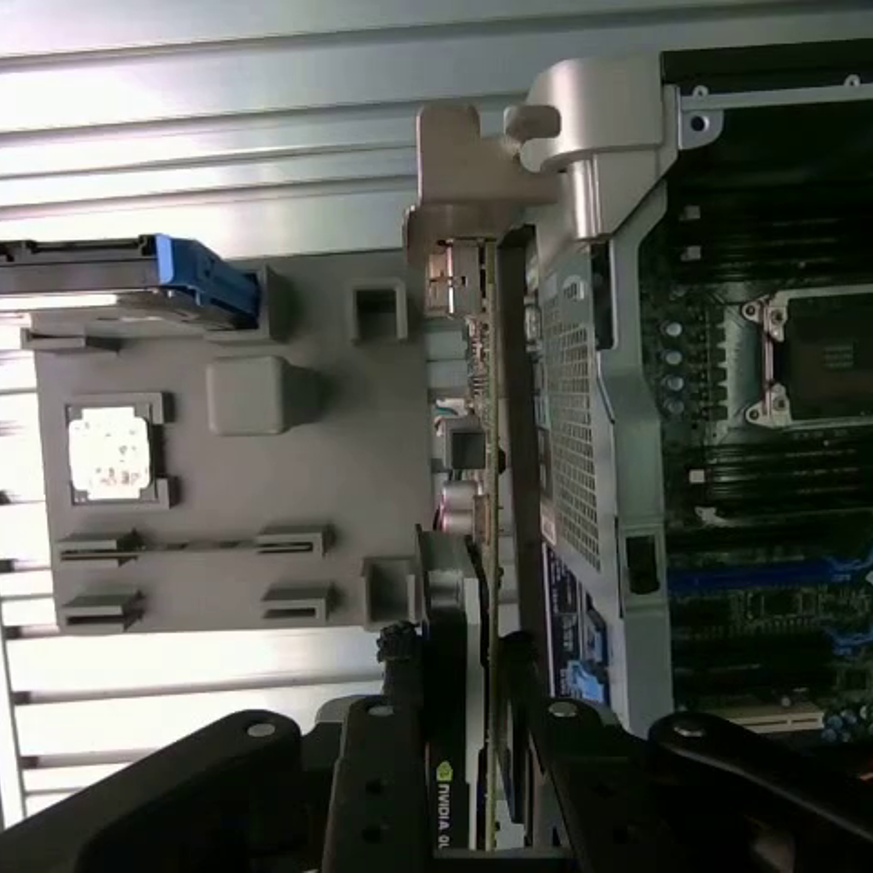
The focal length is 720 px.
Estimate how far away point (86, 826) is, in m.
0.078
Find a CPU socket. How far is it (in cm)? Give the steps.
Position in the image: (837, 344)
Endpoints: (830, 287), (837, 427)
Size in the image = √((837 − 830)² + (427 − 287)²) = 140 px
True size ≈ 7.5 cm
Depth = focal length × true size ÷ size in the image = 720 × 7.5 ÷ 140 = 38.6 cm
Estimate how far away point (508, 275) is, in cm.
38.3
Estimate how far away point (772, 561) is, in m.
0.392
